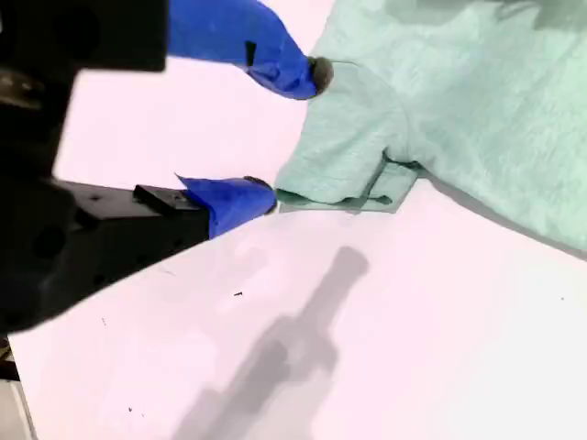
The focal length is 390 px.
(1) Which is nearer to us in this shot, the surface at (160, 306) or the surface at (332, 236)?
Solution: the surface at (332, 236)
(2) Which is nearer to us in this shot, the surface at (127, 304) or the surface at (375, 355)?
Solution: the surface at (375, 355)
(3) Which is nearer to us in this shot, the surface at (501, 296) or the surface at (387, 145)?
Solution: the surface at (501, 296)
